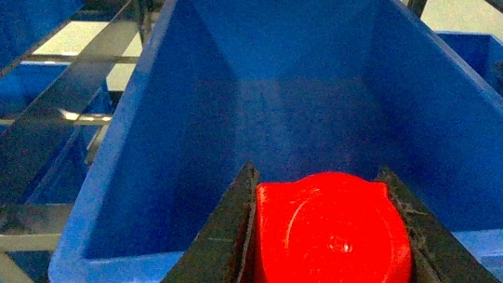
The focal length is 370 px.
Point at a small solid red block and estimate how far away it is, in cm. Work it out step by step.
Location: (334, 243)
Edges: (257, 239), (407, 239)
Apparent size = 407 − 257 = 150 px
Actual size ≈ 2.9 cm
Distance = focal length × actual size / apparent size = 370 × 2.9 / 150 = 7.2 cm
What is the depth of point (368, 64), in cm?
67.3
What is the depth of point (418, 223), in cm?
7.2
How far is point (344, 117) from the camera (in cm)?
60.2
